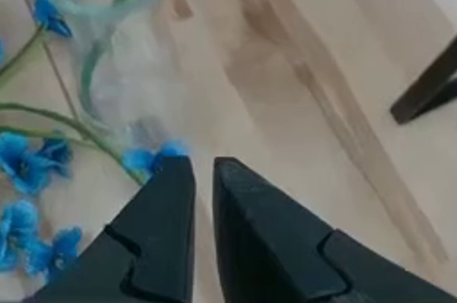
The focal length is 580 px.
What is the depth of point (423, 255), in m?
0.285
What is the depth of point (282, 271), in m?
0.064
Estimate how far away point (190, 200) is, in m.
0.086
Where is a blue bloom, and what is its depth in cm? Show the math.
Location: (16, 225)
Endpoints: (5, 271), (25, 199)
Apparent span = √((25 − 5)² + (271 − 199)²) = 75 px
Real span ≈ 3.4 cm
Depth = focal length × real span ÷ apparent span = 580 × 3.4 ÷ 75 = 26.3 cm
